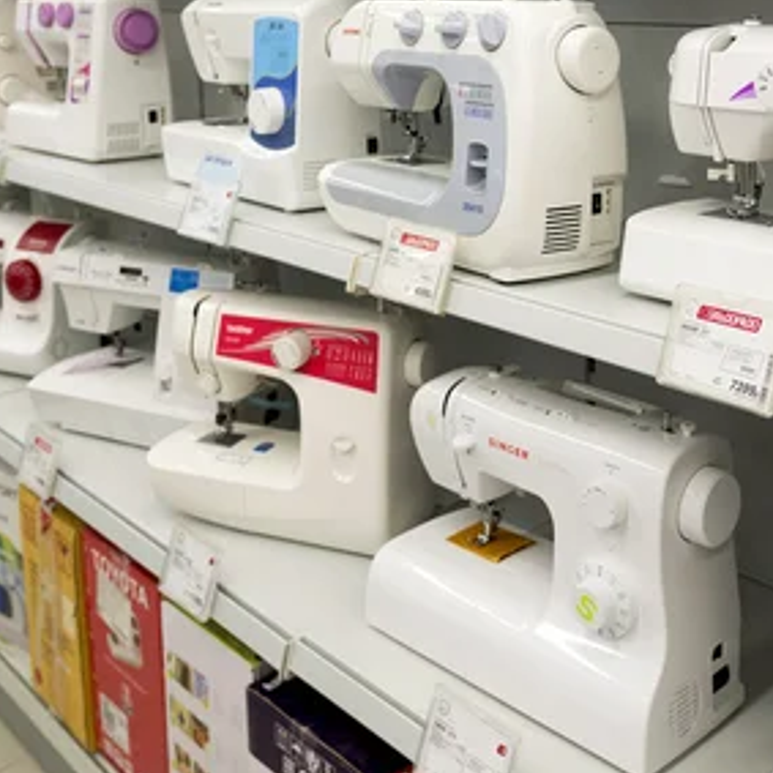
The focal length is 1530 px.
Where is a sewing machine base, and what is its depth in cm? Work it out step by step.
Position in the image: (536, 648)
Edge pixels: (375, 555), (700, 738)
Size in pixels = sqrt((700 - 375)**2 + (738 - 555)**2) = 373 px
Physical size ~ 30.5 cm
Depth = focal length * physical size / size in pixels = 1530 * 30.5 / 373 = 125.1 cm
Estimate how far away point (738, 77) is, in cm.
109.7
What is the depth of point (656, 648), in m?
1.18
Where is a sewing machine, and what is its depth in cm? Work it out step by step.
Position in the image: (580, 585)
Edge pixels: (438, 378), (700, 738)
Size in pixels = sqrt((700 - 438)**2 + (738 - 378)**2) = 445 px
Physical size ~ 35.3 cm
Depth = focal length * physical size / size in pixels = 1530 * 35.3 / 445 = 121.4 cm
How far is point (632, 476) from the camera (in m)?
1.17
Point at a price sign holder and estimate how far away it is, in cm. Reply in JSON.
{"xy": [468, 760], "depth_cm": 117.6}
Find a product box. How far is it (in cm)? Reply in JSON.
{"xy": [127, 670], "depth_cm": 169.9}
